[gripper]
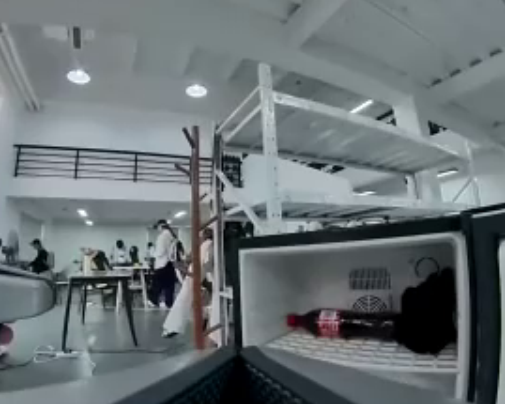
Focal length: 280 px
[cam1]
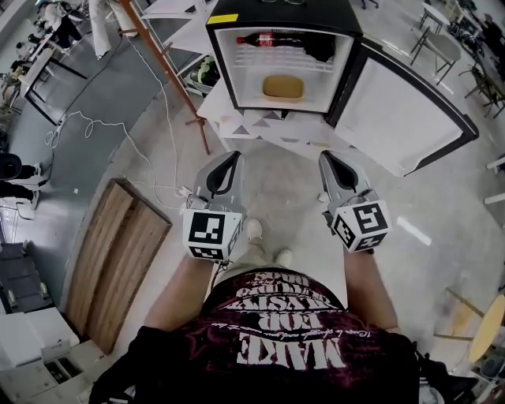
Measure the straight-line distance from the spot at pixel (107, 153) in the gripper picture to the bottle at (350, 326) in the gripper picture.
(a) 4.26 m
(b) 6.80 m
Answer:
b
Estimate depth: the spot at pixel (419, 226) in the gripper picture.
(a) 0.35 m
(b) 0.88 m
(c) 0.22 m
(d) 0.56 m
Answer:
a
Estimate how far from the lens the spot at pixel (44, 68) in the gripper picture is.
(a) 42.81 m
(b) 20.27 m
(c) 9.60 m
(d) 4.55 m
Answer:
d
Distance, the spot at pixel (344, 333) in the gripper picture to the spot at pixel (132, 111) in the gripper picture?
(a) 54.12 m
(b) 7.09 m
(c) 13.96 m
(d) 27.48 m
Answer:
b
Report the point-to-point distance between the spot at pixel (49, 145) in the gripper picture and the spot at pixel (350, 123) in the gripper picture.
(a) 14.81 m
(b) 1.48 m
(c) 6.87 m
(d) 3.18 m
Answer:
c
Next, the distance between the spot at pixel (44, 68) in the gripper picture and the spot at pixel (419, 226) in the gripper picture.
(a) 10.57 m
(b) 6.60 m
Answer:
b
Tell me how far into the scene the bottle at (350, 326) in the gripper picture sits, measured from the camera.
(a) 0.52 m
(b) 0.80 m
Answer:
a
